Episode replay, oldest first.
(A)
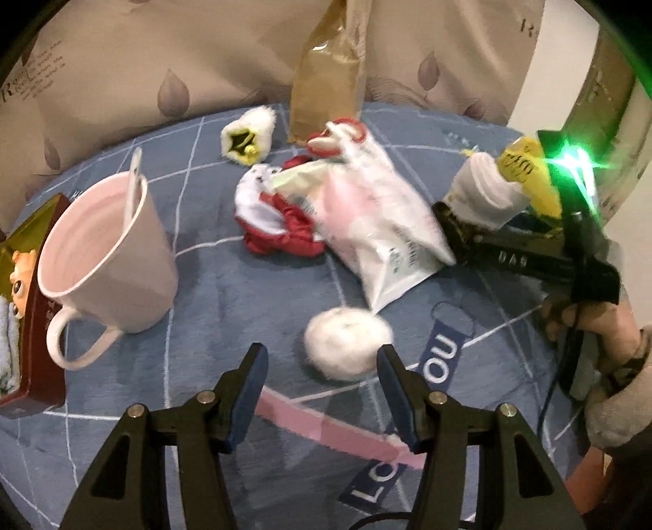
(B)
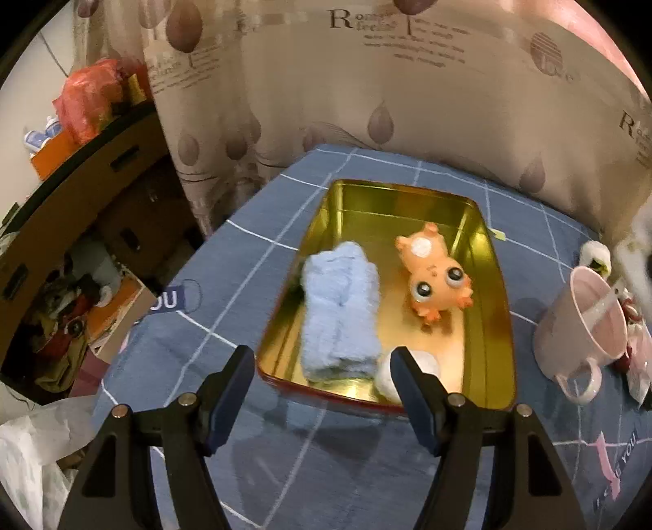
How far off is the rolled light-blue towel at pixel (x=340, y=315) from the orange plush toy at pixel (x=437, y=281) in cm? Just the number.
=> 8.4
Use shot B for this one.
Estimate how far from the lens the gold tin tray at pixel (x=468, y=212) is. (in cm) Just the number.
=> 25.3
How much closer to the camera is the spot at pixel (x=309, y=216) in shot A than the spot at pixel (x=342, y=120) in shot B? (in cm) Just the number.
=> 24.3
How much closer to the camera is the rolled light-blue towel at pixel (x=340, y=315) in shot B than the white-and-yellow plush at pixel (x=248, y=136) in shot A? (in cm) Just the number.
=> 3.4
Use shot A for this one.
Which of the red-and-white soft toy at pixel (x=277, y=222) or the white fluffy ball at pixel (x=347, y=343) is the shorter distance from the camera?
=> white fluffy ball
